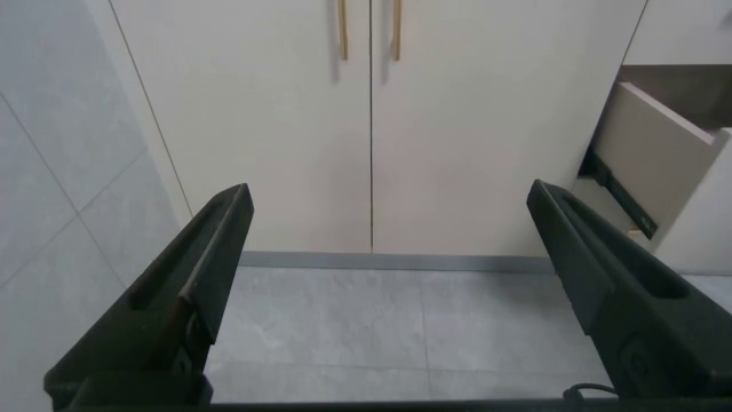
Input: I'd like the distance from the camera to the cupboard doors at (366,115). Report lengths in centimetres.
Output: 68.0
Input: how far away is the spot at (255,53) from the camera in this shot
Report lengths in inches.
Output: 24.1
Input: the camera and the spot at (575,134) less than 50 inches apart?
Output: yep
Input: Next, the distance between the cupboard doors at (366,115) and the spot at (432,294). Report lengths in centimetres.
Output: 52.0
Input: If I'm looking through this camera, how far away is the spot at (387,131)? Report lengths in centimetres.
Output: 70.0
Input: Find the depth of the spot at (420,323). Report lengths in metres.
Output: 0.914
